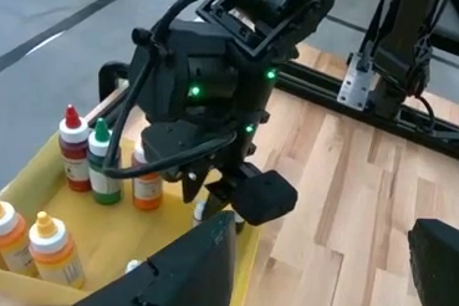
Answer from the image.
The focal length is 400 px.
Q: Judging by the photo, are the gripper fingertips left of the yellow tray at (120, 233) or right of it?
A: Right.
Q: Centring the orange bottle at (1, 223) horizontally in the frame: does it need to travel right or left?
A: Right.
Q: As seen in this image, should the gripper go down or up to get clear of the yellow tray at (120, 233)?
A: Up.
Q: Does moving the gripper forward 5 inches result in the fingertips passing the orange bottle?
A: Nope.
